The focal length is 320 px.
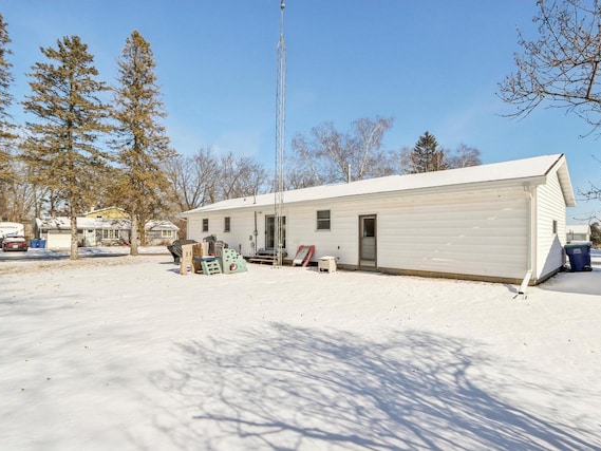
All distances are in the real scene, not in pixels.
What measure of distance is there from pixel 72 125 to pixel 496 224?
2014cm

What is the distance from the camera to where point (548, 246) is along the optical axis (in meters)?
9.41

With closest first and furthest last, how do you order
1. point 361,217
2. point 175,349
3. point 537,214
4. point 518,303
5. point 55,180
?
point 175,349 < point 518,303 < point 537,214 < point 361,217 < point 55,180

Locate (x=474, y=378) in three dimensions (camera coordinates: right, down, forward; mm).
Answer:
(1835, 1609, 3290)

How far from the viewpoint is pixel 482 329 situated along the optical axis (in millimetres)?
4903

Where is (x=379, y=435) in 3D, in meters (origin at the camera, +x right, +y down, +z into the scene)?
(0.60, 1.58, 2.38)

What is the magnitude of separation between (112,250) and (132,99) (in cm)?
1300

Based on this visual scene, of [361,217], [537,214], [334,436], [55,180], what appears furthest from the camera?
[55,180]

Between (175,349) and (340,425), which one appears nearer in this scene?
(340,425)

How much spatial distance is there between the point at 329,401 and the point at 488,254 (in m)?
8.01

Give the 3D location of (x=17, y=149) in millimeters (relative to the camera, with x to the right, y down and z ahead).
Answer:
(-14142, -3811, 16588)

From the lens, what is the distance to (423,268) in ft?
33.7

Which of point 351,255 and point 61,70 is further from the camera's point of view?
point 61,70

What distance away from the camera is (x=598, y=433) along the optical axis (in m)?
2.37

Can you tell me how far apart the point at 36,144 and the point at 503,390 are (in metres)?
20.9

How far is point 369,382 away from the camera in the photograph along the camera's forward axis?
3200 millimetres

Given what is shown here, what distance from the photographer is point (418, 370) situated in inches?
137

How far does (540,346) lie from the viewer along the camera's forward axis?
4104 millimetres

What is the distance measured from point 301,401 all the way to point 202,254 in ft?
31.8

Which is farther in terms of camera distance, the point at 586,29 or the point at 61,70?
the point at 61,70

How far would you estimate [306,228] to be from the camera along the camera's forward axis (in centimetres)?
1395

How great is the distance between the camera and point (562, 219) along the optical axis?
11.7 meters

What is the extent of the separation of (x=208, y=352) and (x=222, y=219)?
15299 millimetres
